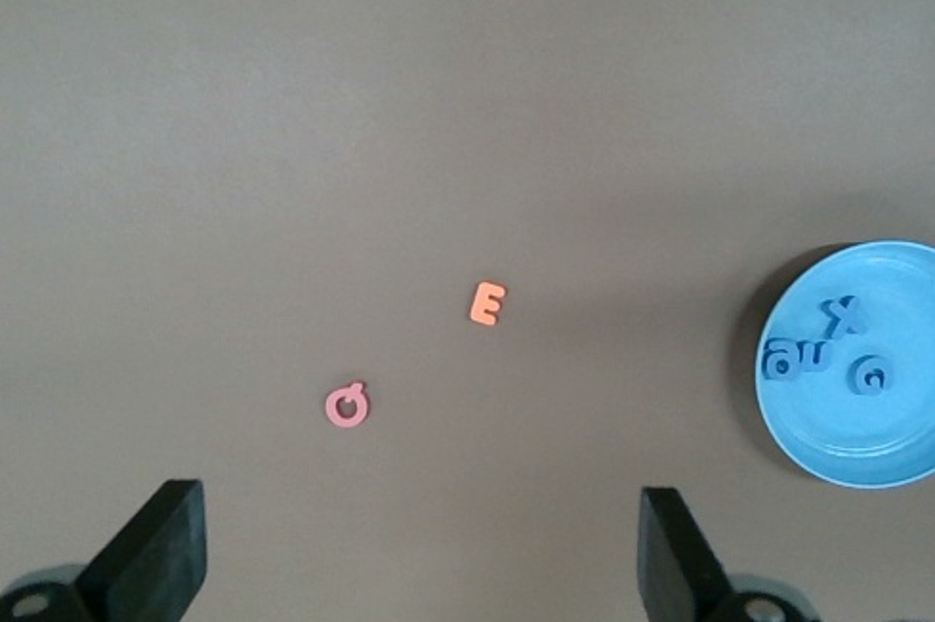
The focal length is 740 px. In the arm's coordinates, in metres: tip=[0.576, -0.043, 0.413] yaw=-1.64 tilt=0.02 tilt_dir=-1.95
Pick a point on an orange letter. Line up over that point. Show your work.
Orange letter: at (487, 302)
Where the gripper would land: (449, 272)
Offset right in the image ~ 0.030 m
Offset up in the image ~ -0.023 m
Image right, in the arm's axes = (cos(yaw), sin(yaw)) = (cos(-1.64), sin(-1.64)) = (-0.069, -0.998)
Image up, in the arm's axes = (-sin(yaw), cos(yaw)) = (0.998, -0.069)
Move = offset right * image right + offset up * image up = 0.030 * (-0.069, -0.998) + (-0.023) * (0.998, -0.069) = (-0.025, -0.028) m
Goal = tip + move = (0.576, -0.043) + (-0.025, -0.028) = (0.551, -0.071) m
Length of the move = sqrt((-0.025)**2 + (-0.028)**2) = 0.038 m
Already lined up (within 0.02 m)? 0.038 >= 0.02, so no
